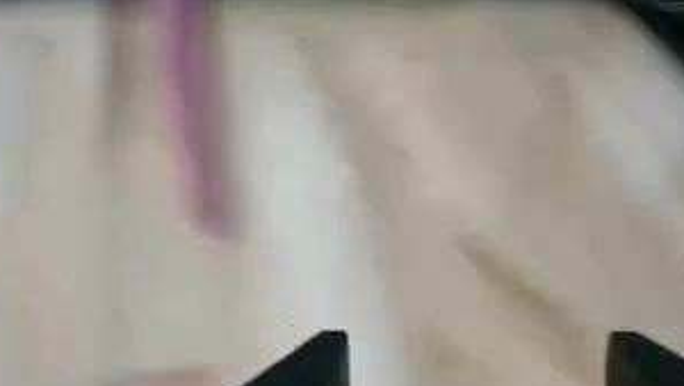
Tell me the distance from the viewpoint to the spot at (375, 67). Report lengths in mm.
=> approx. 552 millimeters
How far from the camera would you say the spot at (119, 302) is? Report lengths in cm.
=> approx. 36.4 centimeters
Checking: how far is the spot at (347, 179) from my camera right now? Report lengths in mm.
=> approx. 452 millimeters
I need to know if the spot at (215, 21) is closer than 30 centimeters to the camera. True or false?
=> false
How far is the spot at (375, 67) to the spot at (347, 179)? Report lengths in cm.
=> approx. 13.2 centimeters
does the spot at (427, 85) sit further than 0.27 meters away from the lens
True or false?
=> true
